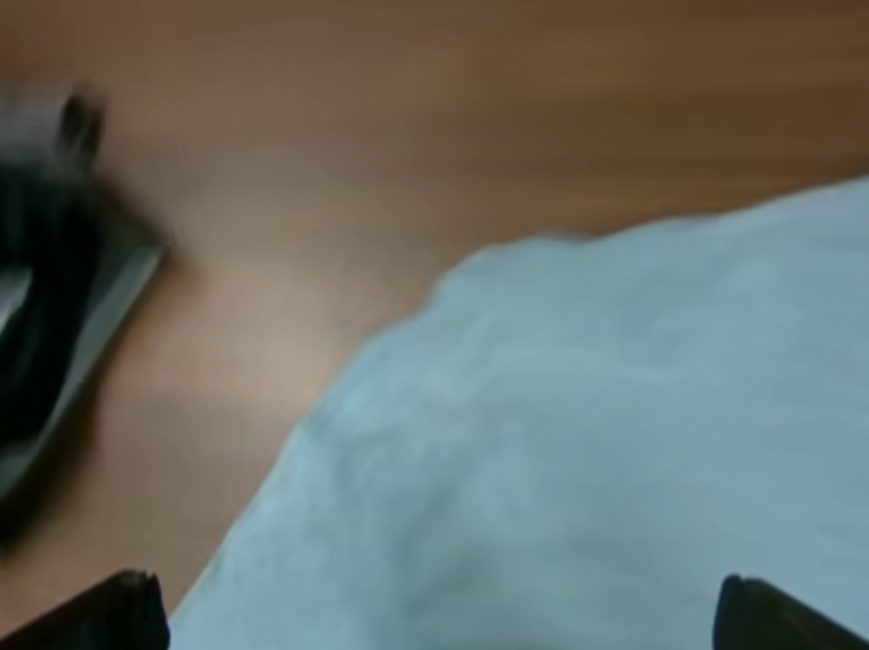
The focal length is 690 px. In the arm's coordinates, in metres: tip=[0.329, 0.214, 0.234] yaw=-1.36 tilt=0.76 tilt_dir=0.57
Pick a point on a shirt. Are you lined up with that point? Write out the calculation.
Shirt: at (723, 402)
Where the gripper would land if lowered straight down: (607, 568)
Offset right in the picture ≈ 0.057 m
Offset up in the picture ≈ 0.076 m
Picture right, in the arm's axes = (cos(yaw), sin(yaw)) = (cos(-1.36), sin(-1.36)) = (0.209, -0.978)
Picture up, in the arm's axes = (-sin(yaw), cos(yaw)) = (0.978, 0.209)
Move = offset right × picture right + offset up × picture up = 0.057 × (0.209, -0.978) + 0.076 × (0.978, 0.209) = (0.086, -0.040) m
Target = tip + move = (0.329, 0.214) + (0.086, -0.040) = (0.415, 0.174) m
Distance to move = √(0.086² + (-0.040)²) = 0.095 m
Lined up (within 0.02 m)? 0.095 ≥ 0.02, so no
